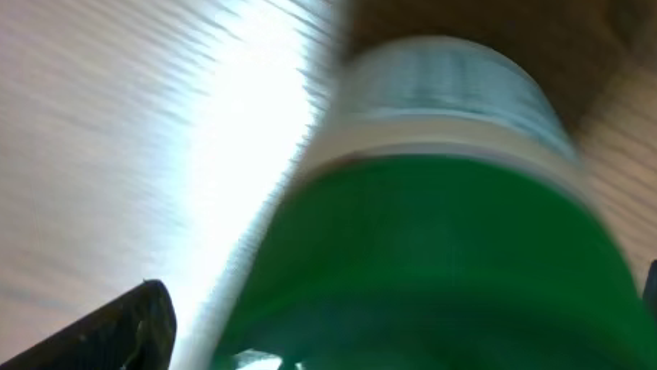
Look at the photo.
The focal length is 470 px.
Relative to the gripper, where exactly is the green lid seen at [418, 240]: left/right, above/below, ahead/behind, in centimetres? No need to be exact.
0cm right / 3cm up / 2cm back
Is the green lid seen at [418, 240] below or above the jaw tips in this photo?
above
